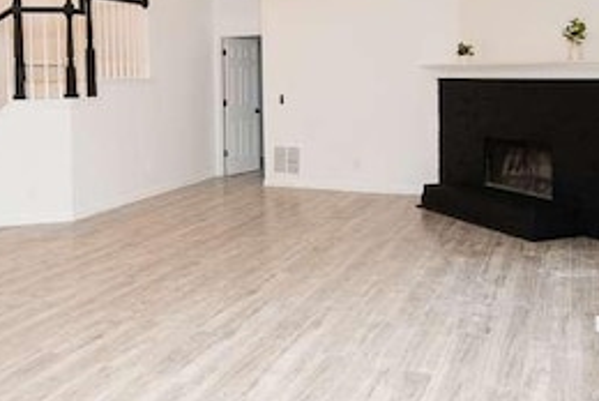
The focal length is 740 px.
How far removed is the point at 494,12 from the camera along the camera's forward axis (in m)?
8.11

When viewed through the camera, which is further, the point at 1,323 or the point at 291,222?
the point at 291,222

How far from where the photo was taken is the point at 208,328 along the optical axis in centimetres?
435

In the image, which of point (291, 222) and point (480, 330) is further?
point (291, 222)

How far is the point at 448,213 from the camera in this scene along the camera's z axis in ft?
25.2

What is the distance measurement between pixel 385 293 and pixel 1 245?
3.34 metres

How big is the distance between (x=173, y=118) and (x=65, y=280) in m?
4.15

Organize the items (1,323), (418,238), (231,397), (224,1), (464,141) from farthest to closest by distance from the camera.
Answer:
1. (224,1)
2. (464,141)
3. (418,238)
4. (1,323)
5. (231,397)

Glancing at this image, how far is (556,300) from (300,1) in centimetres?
515

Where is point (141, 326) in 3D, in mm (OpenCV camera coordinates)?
(-935, 731, 4347)

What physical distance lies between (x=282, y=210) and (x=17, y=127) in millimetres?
2846

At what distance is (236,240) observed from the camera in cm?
652

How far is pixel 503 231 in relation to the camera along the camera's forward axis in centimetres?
691

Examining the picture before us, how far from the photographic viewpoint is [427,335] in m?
4.34

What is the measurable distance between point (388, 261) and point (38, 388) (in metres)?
3.11

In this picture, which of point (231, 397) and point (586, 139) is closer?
point (231, 397)

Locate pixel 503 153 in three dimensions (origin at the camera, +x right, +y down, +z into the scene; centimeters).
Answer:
(201, -51, 803)

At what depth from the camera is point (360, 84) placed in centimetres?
885

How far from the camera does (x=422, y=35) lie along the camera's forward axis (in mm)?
8502

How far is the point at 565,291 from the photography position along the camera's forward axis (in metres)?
5.25

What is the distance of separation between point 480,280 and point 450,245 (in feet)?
3.37

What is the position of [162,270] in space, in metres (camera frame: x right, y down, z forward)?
(-1.04, 0.52, 5.55)

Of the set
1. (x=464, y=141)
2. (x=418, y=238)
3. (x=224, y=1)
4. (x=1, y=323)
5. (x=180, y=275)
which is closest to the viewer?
(x=1, y=323)
